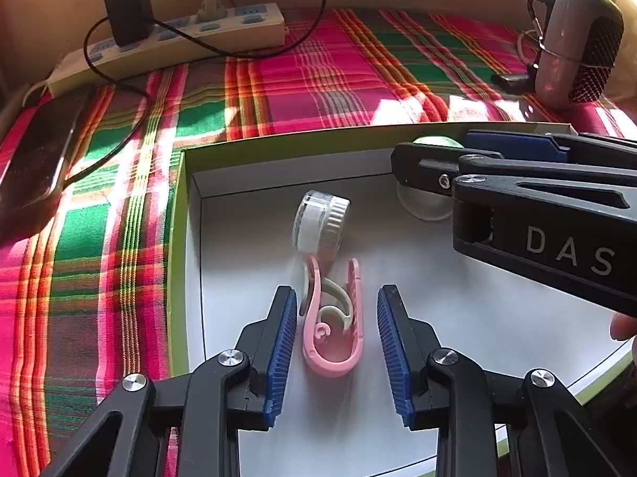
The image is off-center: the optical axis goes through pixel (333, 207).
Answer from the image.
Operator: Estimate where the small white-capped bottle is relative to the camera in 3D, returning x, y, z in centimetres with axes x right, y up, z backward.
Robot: (-0.6, -0.2, -12.7)
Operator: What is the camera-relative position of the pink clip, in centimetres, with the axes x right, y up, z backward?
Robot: (-0.1, -3.9, -11.4)
